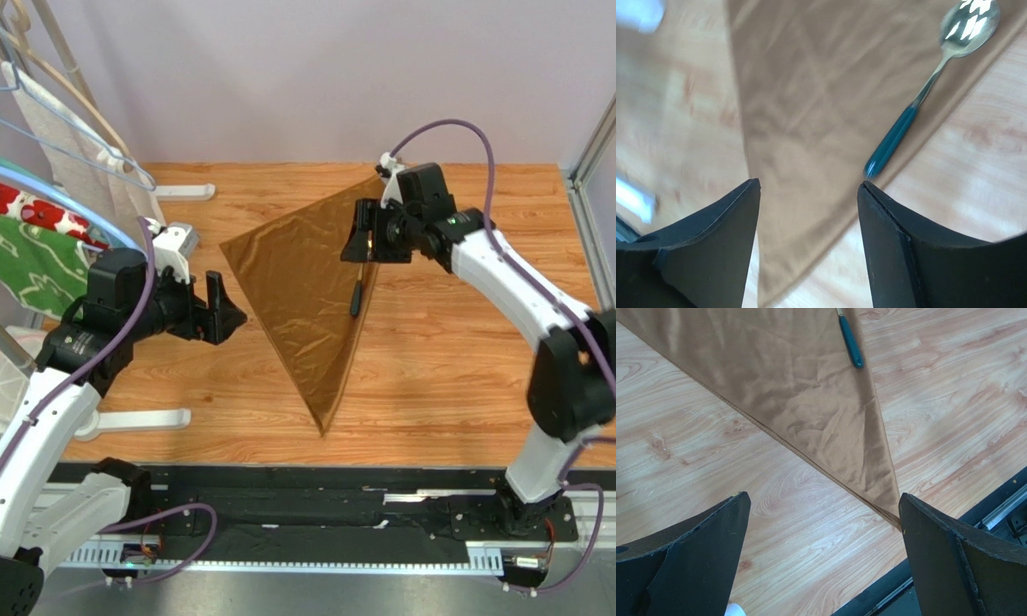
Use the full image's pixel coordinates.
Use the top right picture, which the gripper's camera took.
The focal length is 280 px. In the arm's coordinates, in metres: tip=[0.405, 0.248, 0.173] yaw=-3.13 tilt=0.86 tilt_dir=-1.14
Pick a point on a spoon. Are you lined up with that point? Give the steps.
Spoon: pixel (898, 132)
Where the gripper would land, going straight down: (873, 153)
Offset right in the picture: about 0.024 m
Offset up in the picture: about 0.022 m
Picture right, in the arm's axes = (cos(yaw), sin(yaw)) = (cos(-3.13), sin(-3.13)) = (-1.000, -0.012)
Picture up, in the arm's axes = (-sin(yaw), cos(yaw)) = (0.012, -1.000)
Move = offset right * picture right + offset up * picture up = 0.024 * (-1.000, -0.012) + 0.022 * (0.012, -1.000) = (-0.024, -0.022) m
Goal = tip + move = (0.405, 0.248) + (-0.024, -0.022) = (0.381, 0.226) m
Length of the move = sqrt((-0.024)^2 + (-0.022)^2) = 0.033 m
Lined up (within 0.02 m)? 0.033 >= 0.02, so no
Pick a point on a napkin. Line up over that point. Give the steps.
Napkin: pixel (814, 109)
Where the gripper would land, going straight down: (873, 153)
Offset right in the picture: about -0.068 m
Offset up in the picture: about 0.047 m
Picture right, in the arm's axes = (cos(yaw), sin(yaw)) = (cos(-3.13), sin(-3.13)) = (-1.000, -0.012)
Picture up, in the arm's axes = (-sin(yaw), cos(yaw)) = (0.012, -1.000)
Move = offset right * picture right + offset up * picture up = -0.068 * (-1.000, -0.012) + 0.047 * (0.012, -1.000) = (0.069, -0.046) m
Goal = tip + move = (0.405, 0.248) + (0.069, -0.046) = (0.474, 0.202) m
Length of the move = sqrt(0.069^2 + (-0.046)^2) = 0.083 m
Lined up before moving (within 0.02 m)? 0.083 >= 0.02, so no
